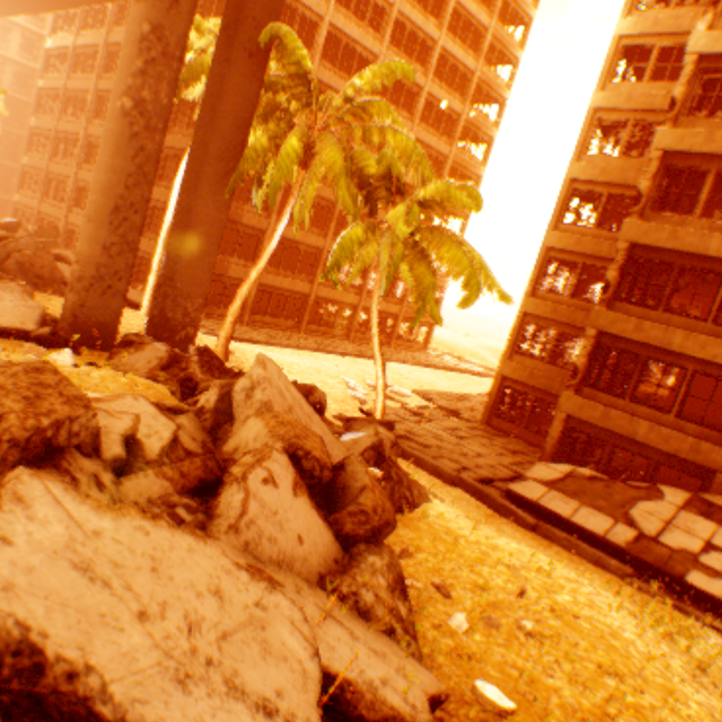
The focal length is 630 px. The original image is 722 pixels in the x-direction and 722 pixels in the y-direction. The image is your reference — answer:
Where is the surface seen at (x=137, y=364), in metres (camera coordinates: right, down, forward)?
(-6.02, 0.11, 16.22)

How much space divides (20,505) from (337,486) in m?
6.18

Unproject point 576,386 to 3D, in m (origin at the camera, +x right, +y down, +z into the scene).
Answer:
(7.18, 0.87, 22.23)

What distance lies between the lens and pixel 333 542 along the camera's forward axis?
344 inches

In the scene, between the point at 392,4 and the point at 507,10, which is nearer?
the point at 392,4

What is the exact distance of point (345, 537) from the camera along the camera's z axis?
8.95 m

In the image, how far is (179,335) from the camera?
19.9m

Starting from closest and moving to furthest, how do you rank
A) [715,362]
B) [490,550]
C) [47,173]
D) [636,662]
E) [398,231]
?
[636,662] → [490,550] → [398,231] → [715,362] → [47,173]

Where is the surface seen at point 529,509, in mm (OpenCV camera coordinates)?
(4657, 4218, 18398)

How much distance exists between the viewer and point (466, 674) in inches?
310

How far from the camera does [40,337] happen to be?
51.1 feet

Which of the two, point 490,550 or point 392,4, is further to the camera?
point 392,4

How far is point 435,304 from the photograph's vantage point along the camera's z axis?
17365 millimetres

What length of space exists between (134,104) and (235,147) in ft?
11.9

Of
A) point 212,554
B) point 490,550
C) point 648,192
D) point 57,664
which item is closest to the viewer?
point 57,664

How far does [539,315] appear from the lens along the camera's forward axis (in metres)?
28.6

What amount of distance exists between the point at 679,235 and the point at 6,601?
2146cm

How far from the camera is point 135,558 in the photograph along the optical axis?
4587 millimetres

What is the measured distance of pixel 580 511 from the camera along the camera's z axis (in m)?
17.9

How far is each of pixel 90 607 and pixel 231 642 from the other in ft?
3.71

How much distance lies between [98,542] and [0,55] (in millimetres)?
64711

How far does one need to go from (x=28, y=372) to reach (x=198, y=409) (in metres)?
5.39

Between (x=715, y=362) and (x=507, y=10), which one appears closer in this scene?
(x=715, y=362)
